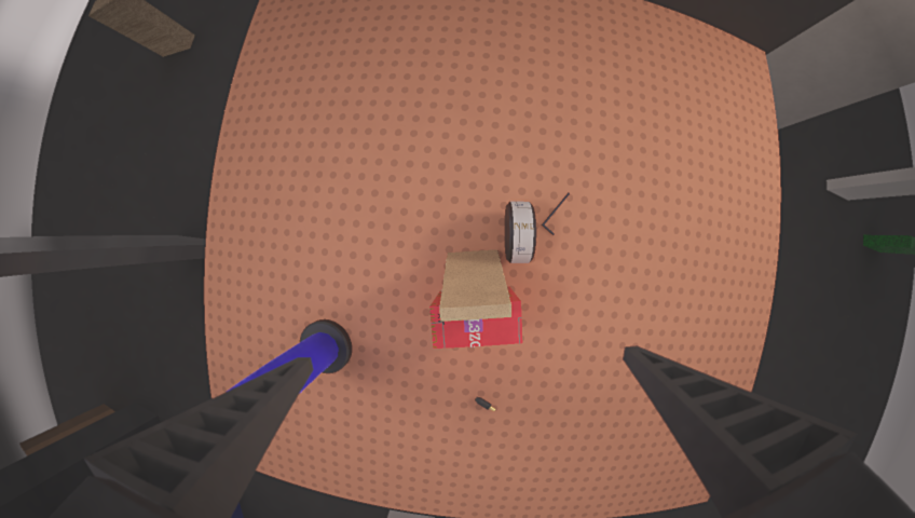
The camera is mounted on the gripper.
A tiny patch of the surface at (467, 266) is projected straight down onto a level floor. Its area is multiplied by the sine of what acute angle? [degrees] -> 18
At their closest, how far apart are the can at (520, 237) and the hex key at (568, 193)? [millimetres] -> 22
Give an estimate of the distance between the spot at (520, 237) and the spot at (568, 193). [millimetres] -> 137
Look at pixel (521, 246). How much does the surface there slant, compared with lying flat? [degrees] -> 28
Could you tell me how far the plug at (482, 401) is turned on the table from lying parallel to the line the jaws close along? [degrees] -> 38
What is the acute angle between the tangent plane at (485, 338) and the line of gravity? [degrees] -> 90
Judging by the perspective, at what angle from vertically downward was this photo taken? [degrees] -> 4
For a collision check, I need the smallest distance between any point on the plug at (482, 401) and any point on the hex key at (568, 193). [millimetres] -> 279
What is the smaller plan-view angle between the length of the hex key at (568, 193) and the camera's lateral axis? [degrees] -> 50
